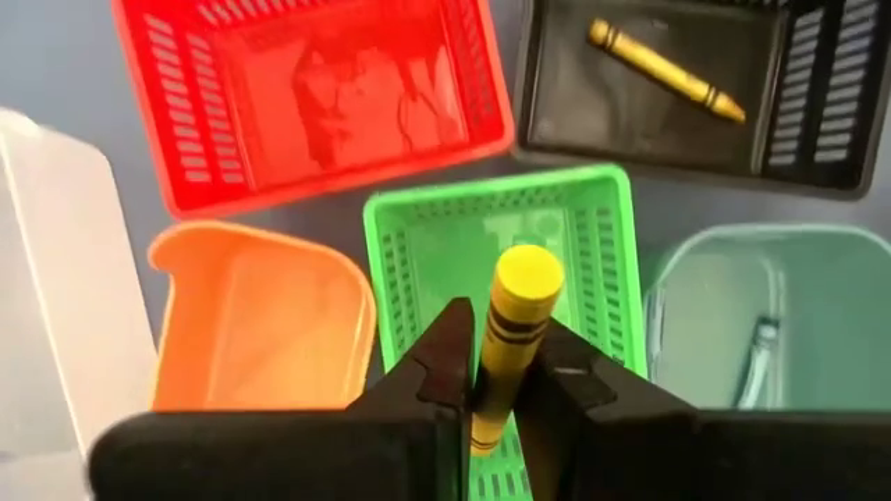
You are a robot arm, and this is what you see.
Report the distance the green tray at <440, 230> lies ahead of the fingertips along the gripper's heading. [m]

0.138 m.

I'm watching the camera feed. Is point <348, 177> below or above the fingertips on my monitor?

Above.

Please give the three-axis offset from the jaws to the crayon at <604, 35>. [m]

0.072 m to the right, 0.076 m up and 0.157 m forward.

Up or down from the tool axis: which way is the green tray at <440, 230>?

Down.

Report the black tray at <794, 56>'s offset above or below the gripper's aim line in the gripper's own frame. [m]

0.066 m up.

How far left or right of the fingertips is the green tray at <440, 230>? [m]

0.012 m to the left.

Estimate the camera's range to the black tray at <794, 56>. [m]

0.226 m.

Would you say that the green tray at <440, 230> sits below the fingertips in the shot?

No.

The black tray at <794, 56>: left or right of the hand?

Right.

